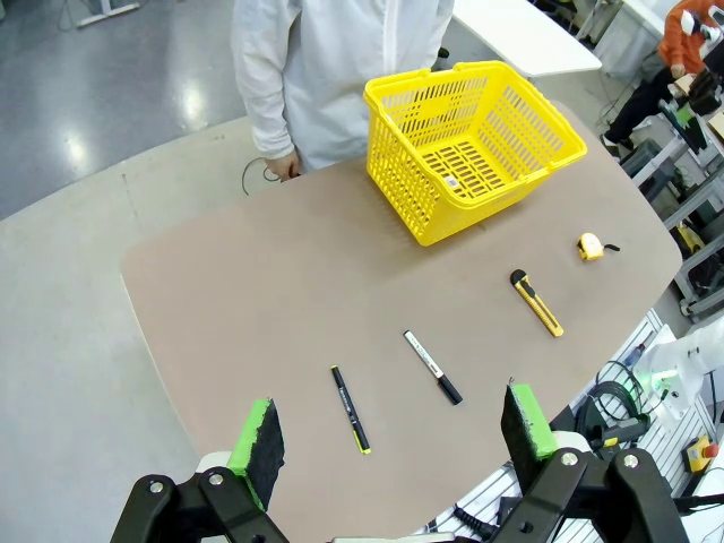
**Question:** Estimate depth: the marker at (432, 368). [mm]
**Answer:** 610 mm

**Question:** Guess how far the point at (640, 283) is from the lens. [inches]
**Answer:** 31.1 in

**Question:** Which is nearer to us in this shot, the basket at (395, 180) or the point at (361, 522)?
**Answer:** the point at (361, 522)

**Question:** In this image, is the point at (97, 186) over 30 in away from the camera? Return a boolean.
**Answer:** true

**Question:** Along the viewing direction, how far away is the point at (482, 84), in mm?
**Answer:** 719 mm

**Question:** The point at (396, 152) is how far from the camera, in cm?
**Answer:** 59.2 cm

